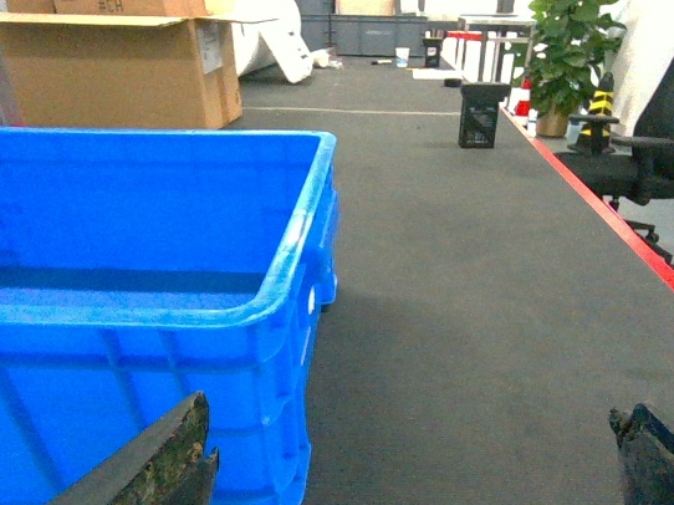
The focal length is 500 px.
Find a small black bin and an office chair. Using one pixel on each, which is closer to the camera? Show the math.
Small black bin: at (480, 115), depth ≈ 107.4 cm
Office chair: at (667, 136), depth ≈ 211.7 cm
Compare the depths: 107.4 < 211.7
Closer to the camera: small black bin
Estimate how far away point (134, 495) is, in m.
0.074
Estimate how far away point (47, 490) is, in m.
0.281
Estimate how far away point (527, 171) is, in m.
0.955
